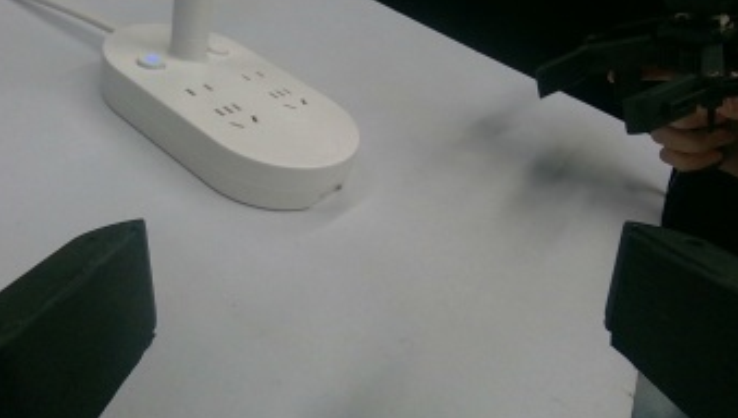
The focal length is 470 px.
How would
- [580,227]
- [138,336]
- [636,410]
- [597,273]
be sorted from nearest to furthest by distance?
[138,336], [636,410], [597,273], [580,227]

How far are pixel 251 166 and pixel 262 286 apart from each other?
0.200ft

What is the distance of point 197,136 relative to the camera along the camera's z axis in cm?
24.1

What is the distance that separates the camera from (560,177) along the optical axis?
0.40 meters

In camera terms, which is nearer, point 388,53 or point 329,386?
point 329,386

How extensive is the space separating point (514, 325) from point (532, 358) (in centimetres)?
1.9

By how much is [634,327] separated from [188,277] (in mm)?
174

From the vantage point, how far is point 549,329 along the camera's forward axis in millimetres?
256

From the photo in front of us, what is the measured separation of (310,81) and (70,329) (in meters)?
0.35

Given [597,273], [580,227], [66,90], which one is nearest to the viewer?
[66,90]

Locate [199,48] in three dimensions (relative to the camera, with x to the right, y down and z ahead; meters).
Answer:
(-0.105, -0.099, 0.282)

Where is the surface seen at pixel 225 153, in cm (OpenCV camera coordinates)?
(-7.3, -2.8, 23.5)

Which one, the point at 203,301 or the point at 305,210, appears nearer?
the point at 203,301

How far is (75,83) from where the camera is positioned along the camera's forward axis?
283mm

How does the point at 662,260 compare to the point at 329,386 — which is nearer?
the point at 662,260

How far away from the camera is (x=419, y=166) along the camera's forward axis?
0.34 m

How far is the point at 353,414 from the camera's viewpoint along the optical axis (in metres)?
0.18

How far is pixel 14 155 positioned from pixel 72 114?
4.8cm

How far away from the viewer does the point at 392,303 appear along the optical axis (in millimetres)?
233

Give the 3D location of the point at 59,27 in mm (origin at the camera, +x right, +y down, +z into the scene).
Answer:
(-229, -135, 330)

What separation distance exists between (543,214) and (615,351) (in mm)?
114

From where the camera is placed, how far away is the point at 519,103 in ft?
1.66

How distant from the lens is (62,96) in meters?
0.27
